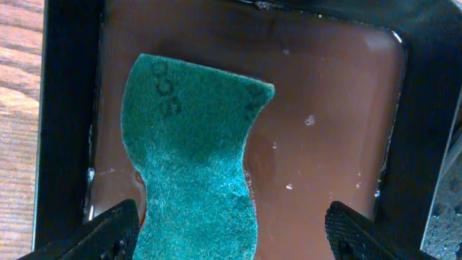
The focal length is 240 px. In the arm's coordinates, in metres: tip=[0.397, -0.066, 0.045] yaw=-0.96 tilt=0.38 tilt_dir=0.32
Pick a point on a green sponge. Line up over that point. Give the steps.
Green sponge: pixel (193, 105)
Where the gripper would land: (226, 193)
Error right in the picture ≈ -0.016 m
Error up in the picture ≈ 0.044 m
Picture right, in the arm's axes = (cos(yaw), sin(yaw)) = (cos(-0.96), sin(-0.96)) = (0.574, -0.819)
Picture up, in the arm's axes = (-sin(yaw), cos(yaw)) = (0.819, 0.574)
Move = error right × picture right + error up × picture up = -0.016 × (0.574, -0.819) + 0.044 × (0.819, 0.574) = (0.027, 0.038) m
Goal = tip + move = (0.397, -0.066) + (0.027, 0.038) = (0.424, -0.028) m
Distance to move = √(0.027² + 0.038²) = 0.047 m
Lined up before moving (within 0.02 m)? 0.047 ≥ 0.02, so no
